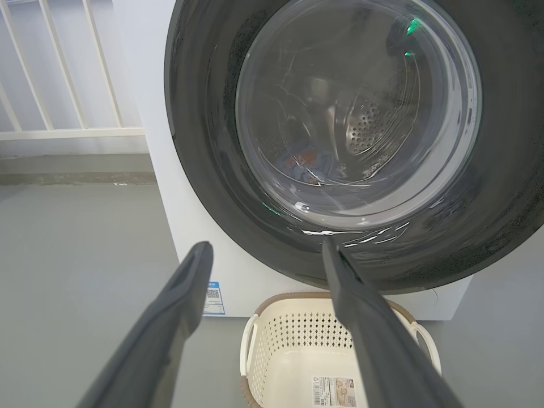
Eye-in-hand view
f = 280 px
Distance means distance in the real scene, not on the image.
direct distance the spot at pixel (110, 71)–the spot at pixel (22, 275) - 76 centimeters.
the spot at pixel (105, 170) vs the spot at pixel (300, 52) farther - The spot at pixel (105, 170).
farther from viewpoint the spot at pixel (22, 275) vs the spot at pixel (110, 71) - The spot at pixel (110, 71).
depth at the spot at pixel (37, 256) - 82 centimeters.
